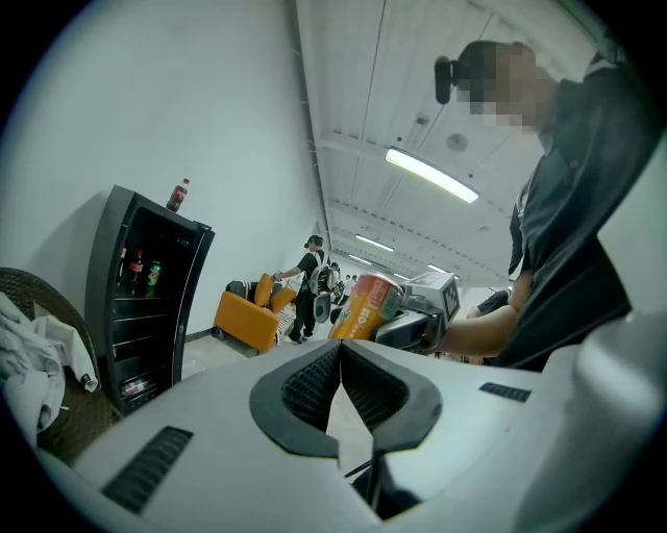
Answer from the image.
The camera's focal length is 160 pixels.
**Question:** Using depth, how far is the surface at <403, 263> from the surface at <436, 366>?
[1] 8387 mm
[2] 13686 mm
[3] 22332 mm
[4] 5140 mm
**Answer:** 4

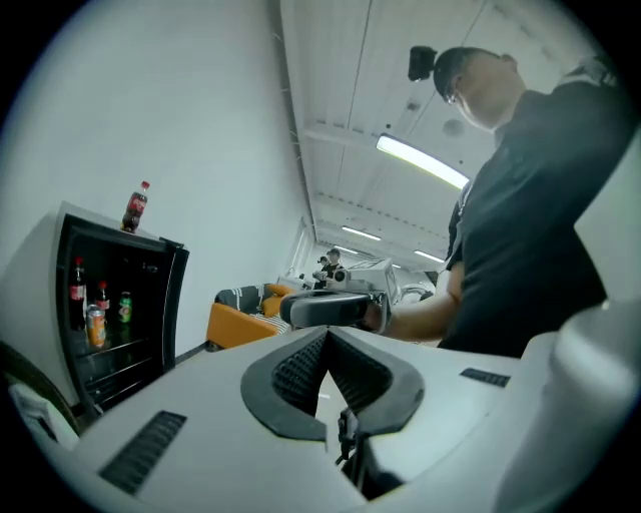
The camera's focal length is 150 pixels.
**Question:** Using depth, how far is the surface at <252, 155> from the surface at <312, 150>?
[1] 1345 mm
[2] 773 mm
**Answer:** 1

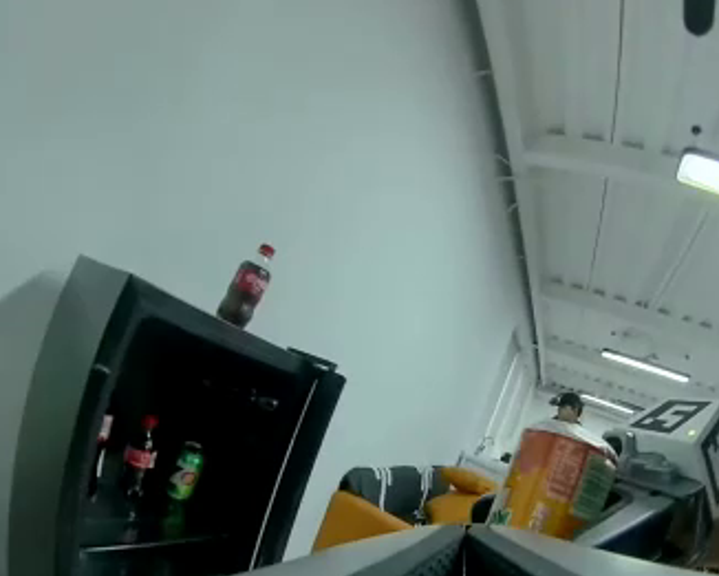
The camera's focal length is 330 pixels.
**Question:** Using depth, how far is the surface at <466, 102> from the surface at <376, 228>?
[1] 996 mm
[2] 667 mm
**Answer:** 1

